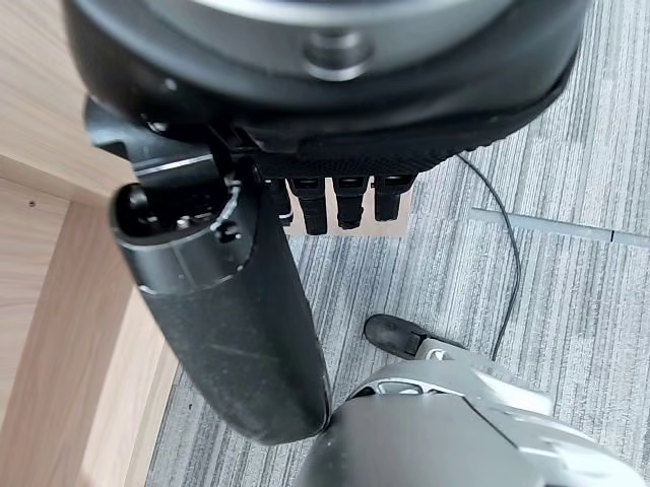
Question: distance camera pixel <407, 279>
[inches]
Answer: The camera is 23 inches from pixel <407, 279>.

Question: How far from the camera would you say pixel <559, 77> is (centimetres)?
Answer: Approximately 5 centimetres.

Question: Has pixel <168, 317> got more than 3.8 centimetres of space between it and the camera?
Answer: Yes

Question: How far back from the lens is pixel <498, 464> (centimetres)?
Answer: I'd say 7 centimetres.

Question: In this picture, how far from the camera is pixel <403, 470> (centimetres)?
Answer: Depth: 7 centimetres.

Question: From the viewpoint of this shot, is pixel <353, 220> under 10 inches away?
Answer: Yes

